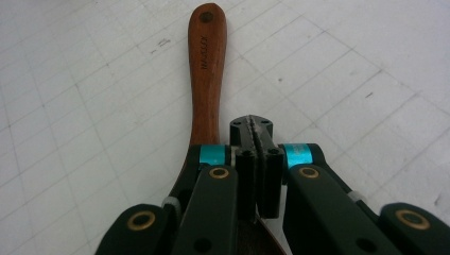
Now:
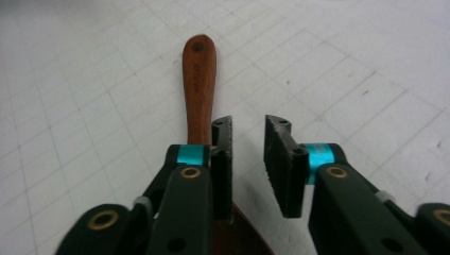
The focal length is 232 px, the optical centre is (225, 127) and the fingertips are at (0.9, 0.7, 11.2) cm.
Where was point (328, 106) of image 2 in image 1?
[325, 110]
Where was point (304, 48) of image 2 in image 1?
[300, 38]
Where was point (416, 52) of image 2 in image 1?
[431, 47]
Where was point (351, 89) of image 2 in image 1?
[353, 90]
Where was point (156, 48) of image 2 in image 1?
[132, 34]
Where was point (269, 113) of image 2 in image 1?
[254, 114]
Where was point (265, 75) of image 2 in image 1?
[255, 71]
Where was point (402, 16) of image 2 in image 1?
[416, 3]
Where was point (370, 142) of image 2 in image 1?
[372, 156]
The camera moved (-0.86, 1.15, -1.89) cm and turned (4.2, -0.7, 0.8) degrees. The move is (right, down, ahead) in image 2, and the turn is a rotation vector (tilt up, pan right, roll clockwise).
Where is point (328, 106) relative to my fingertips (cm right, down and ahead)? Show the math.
In image 1: (325, 110)
Lens distortion: small
Corrected for the turn = (325, 110) rotated by (-4.2, 0.7, -0.8) degrees = (328, 126)
Disparity in y = 126 - 106 = 20 px
Pixels from centre = 126 - 127 = -1 px
Depth = (focal length * move down - pixels from centre * move ahead) / disparity = (232 * 1.15 - (-1) * (-1.89)) / 20 = (266.8 - 1.89) / 20 = 264.91 / 20 = 13.2 cm
Right of the camera = (x - centre x) * depth / focal length = (328 - 225) * 13.2 / 232 = 5.9 cm
Down from the camera = (y - centre y) * depth / focal length = (106 - 127) * 13.2 / 232 = -1.2 cm
From the fingertips = (right, down, depth) - fingertips = (5.9, -1.2, 13.2) - (0.9, 0.7, 11.2) = (5.0, -1.9, 2.0) cm
If I closed now, would that point be between the fingertips? no
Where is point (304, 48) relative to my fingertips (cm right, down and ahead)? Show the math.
In image 1: (300, 38)
Lens distortion: small
Corrected for the turn = (300, 38) rotated by (-4.2, 0.7, -0.8) degrees = (300, 56)
Disparity in y = 56 - 48 = 8 px, too small to triangulate
Depth by eye: about 15.9 cm
Right of the camera = (x - centre x) * depth / focal length = (304 - 225) * 15.9 / 232 = 5.4 cm
Down from the camera = (y - centre y) * depth / focal length = (48 - 127) * 15.9 / 232 = -5.4 cm
From the fingertips = (right, down, depth) - fingertips = (5.4, -5.4, 15.9) - (0.9, 0.7, 11.2) = (4.5, -6.1, 4.7) cm
If I closed now, would that point be between the fingertips? no
